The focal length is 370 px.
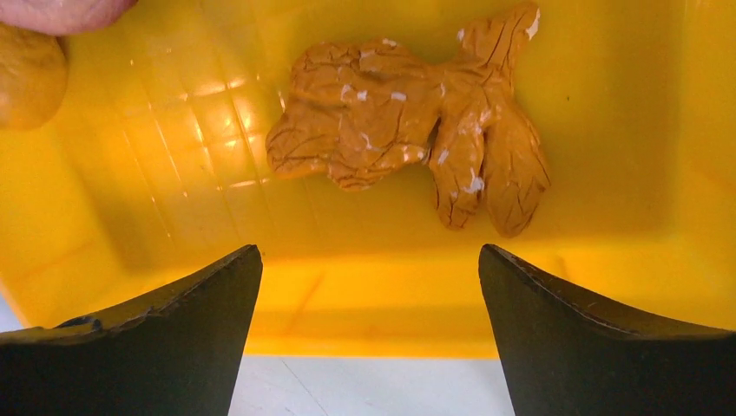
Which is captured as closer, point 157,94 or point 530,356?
point 530,356

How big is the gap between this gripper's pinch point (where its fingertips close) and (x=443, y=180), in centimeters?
4.7

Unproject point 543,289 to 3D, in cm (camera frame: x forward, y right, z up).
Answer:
(9.6, 4.5, -2.1)

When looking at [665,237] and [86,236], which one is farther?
[86,236]

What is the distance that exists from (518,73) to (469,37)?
0.028 meters

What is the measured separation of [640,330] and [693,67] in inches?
4.77

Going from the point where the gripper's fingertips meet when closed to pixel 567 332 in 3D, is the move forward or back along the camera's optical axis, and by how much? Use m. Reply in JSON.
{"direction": "back", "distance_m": 0.066}

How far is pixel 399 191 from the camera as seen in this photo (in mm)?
192

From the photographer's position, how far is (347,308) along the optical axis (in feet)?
0.590

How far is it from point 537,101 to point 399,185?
7.3cm

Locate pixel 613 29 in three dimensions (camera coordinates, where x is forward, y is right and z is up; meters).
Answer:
(0.142, 0.093, 0.069)

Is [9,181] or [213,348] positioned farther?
[9,181]

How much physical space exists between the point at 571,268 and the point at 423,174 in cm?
8.0

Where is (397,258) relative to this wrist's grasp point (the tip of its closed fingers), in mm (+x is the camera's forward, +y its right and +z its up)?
(57, 15, -10)

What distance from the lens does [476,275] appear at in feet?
0.595

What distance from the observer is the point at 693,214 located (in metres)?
0.150

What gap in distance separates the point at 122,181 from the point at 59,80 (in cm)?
6.8

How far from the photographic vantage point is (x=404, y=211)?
196mm

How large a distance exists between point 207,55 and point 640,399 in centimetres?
21.6

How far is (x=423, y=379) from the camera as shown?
0.238 meters

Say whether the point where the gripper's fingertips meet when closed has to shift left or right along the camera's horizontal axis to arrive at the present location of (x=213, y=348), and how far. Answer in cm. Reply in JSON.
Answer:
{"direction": "left", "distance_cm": 4.4}

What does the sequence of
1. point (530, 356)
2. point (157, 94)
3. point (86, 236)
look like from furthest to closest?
point (86, 236) > point (157, 94) > point (530, 356)

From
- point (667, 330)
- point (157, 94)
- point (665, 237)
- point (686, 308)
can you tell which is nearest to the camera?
point (667, 330)

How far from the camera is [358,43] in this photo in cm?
16.5

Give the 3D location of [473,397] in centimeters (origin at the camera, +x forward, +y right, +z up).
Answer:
(23.2, 6.4, -11.8)

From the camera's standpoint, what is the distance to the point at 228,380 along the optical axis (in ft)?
0.380

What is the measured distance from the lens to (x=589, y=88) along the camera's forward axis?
151mm
